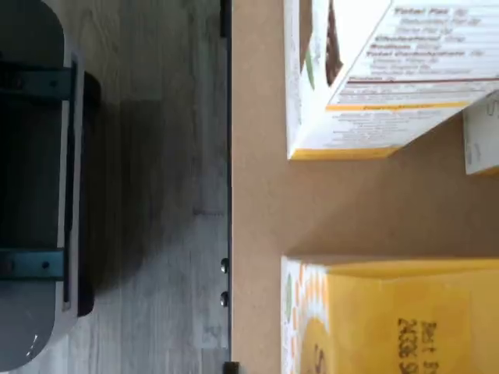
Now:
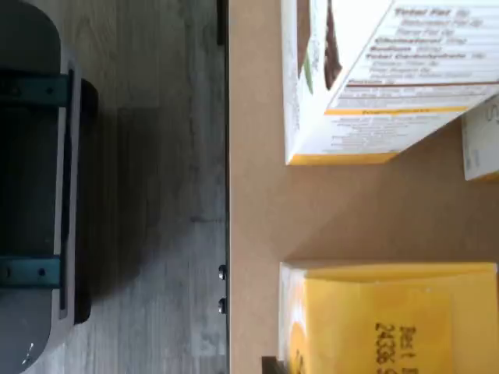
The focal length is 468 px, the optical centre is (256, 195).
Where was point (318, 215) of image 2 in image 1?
[319, 209]
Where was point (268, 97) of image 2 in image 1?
[270, 92]
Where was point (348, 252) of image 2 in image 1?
[349, 246]
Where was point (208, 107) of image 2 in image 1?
[211, 100]
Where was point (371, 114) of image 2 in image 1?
[372, 109]
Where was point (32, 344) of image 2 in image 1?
[36, 336]
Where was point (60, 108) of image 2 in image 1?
[63, 101]
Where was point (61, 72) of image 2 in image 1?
[65, 65]
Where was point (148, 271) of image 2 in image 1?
[151, 264]
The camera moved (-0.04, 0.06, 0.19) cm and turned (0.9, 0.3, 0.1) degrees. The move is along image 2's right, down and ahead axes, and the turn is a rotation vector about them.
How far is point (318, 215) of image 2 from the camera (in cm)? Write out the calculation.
In image 1: (319, 209)
Lens distortion: small
With the camera's turn undone = (319, 209) rotated by (-0.9, -0.3, -0.1) degrees = (317, 216)
Parallax in x = 317 − 318 = -1 px, too small to triangulate
Depth ≈ 24.2 cm
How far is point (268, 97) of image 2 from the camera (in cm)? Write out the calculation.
In image 1: (270, 92)
Lens distortion: small
With the camera's turn undone = (270, 92) rotated by (-0.9, -0.3, -0.1) degrees = (267, 100)
Parallax in y = 100 − 97 = 3 px, too small to triangulate
Depth ≈ 24.9 cm
